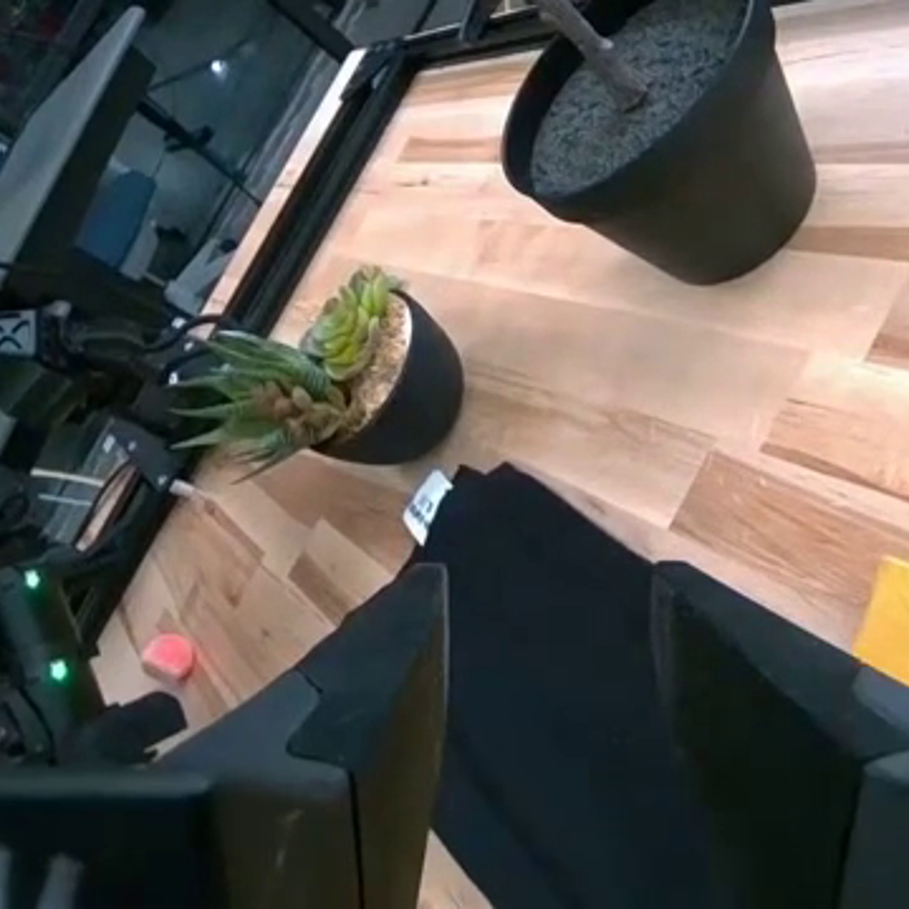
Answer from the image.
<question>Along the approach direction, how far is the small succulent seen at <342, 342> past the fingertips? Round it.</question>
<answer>approx. 34 centimetres</answer>
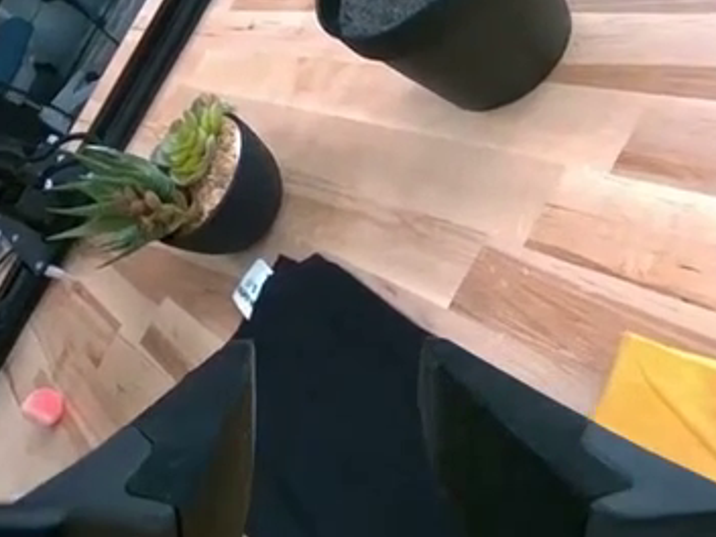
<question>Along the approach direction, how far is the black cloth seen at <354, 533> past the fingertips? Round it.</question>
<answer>approx. 15 centimetres</answer>
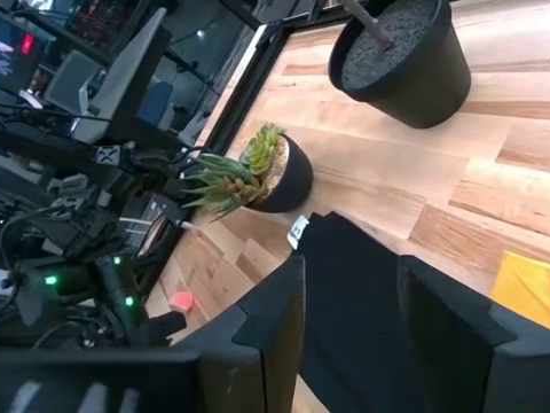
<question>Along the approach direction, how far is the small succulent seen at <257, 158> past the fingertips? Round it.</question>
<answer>approx. 34 centimetres</answer>
